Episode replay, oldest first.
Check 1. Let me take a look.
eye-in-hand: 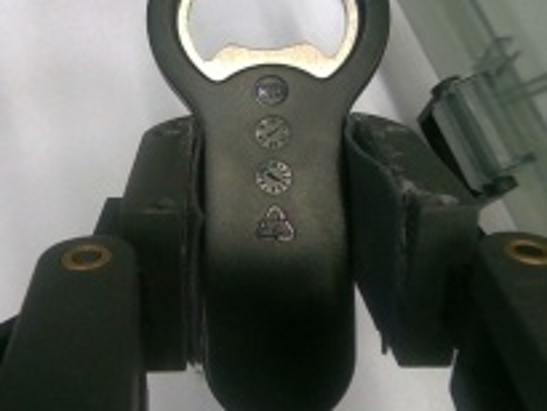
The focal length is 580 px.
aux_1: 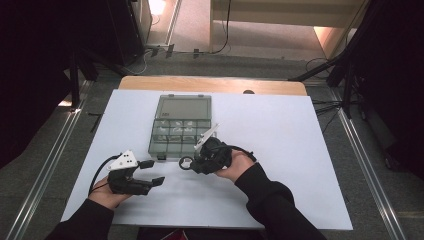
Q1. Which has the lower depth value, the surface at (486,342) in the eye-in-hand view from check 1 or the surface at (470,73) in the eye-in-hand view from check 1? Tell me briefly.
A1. That's the surface at (486,342) in the eye-in-hand view from check 1.

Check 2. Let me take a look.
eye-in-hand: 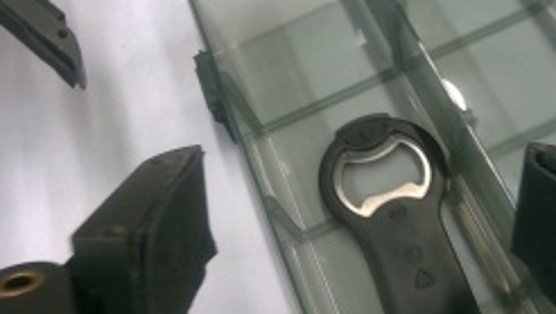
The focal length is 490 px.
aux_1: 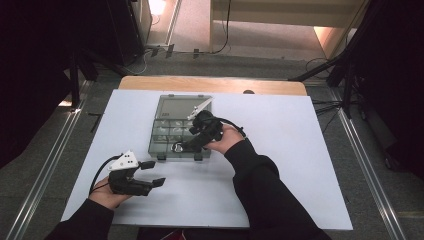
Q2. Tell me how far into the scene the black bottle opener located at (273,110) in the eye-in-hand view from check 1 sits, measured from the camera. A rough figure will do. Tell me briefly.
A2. It's roughly 92 mm from the lens.

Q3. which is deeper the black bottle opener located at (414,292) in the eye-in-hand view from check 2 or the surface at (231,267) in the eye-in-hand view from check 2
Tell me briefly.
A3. The surface at (231,267) in the eye-in-hand view from check 2 is further away.

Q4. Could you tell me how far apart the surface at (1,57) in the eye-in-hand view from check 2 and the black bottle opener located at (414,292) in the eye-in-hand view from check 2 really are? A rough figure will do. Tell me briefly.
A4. Best guess: 235 mm.

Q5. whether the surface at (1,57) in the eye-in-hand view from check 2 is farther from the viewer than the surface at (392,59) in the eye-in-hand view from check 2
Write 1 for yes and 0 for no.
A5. 1

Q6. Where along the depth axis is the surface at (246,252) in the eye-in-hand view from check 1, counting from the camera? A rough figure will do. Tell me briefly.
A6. Around 89 mm.

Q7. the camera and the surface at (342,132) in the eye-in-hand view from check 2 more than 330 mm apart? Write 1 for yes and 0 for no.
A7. 0

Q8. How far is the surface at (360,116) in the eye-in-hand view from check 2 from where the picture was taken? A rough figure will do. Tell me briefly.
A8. Close to 194 mm.

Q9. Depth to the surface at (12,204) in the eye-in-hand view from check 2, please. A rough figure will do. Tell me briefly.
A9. I'd estimate 226 mm.

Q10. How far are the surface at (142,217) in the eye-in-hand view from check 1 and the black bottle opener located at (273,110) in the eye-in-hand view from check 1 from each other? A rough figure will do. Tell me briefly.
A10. About 29 mm, straight-line.

